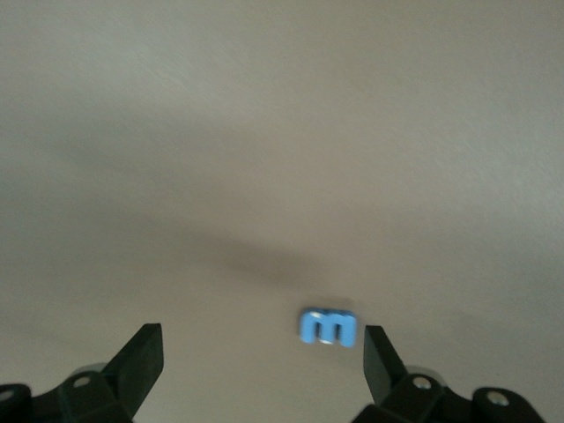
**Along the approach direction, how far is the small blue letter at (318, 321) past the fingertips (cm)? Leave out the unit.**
7

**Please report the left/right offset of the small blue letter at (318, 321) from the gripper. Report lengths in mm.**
right 34

